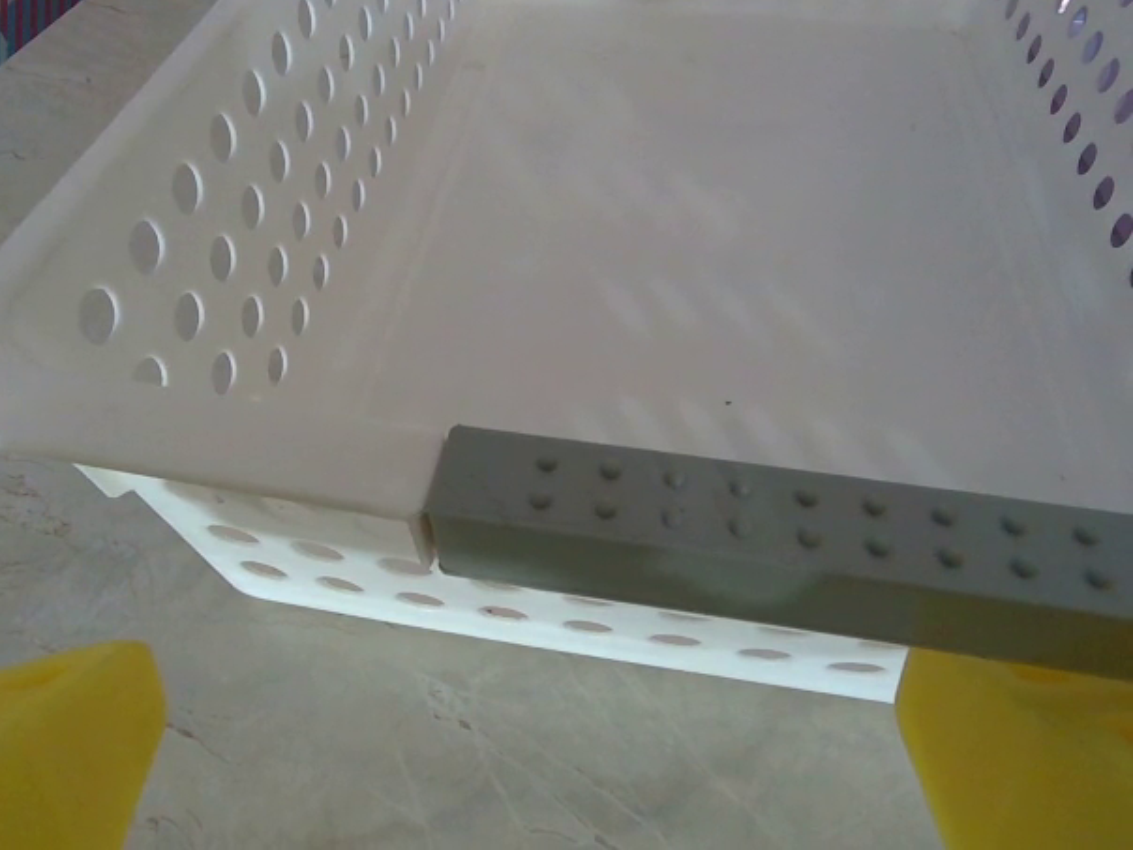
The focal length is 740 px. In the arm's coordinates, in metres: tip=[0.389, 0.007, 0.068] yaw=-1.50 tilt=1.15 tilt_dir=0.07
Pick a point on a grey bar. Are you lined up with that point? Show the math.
Grey bar: pixel (880, 560)
Spot straight below the gripper: (528, 681)
Offset right in the image: about 0.033 m
Offset up in the image: about 0.000 m
Image right, in the arm's axes = (cos(yaw), sin(yaw)) = (cos(-1.50), sin(-1.50)) = (0.071, -0.997)
Image up, in the arm's axes = (-sin(yaw), cos(yaw)) = (0.997, 0.071)
Move = offset right * image right + offset up * image up = 0.033 * (0.071, -0.997) + 0.000 * (0.997, 0.071) = (0.002, -0.033) m
New position = tip + move = (0.389, 0.007) + (0.002, -0.033) = (0.391, -0.026) m
Length of the move = sqrt(0.002^2 + (-0.033)^2) = 0.033 m
Lined up (within 0.02 m)? 0.033 >= 0.02, so no
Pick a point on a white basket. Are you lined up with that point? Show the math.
White basket: pixel (788, 207)
Spot straight below the gripper: (528, 681)
Offset right in the image: about 0.080 m
Offset up in the image: about 0.155 m
Image right, in the arm's axes = (cos(yaw), sin(yaw)) = (cos(-1.50), sin(-1.50)) = (0.071, -0.997)
Image up, in the arm's axes = (-sin(yaw), cos(yaw)) = (0.997, 0.071)
Move = offset right * image right + offset up * image up = 0.080 * (0.071, -0.997) + 0.155 * (0.997, 0.071) = (0.160, -0.069) m
New position = tip + move = (0.389, 0.007) + (0.160, -0.069) = (0.549, -0.062) m
Length of the move = sqrt(0.160^2 + (-0.069)^2) = 0.174 m
Lined up (within 0.02 m)? 0.174 >= 0.02, so no
